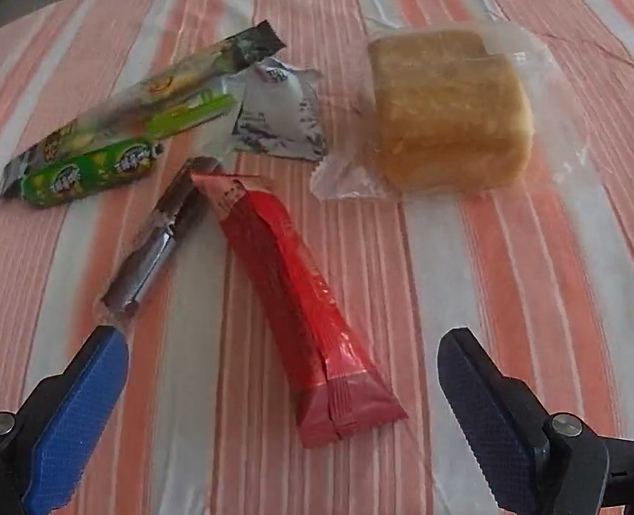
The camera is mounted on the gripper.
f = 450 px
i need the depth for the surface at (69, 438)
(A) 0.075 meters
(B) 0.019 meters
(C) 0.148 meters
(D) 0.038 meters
A
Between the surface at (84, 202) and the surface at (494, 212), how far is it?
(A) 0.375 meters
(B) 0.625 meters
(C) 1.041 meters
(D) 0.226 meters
D
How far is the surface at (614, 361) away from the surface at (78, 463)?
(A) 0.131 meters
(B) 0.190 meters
B
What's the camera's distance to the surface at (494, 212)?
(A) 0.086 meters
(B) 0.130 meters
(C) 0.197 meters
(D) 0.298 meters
C
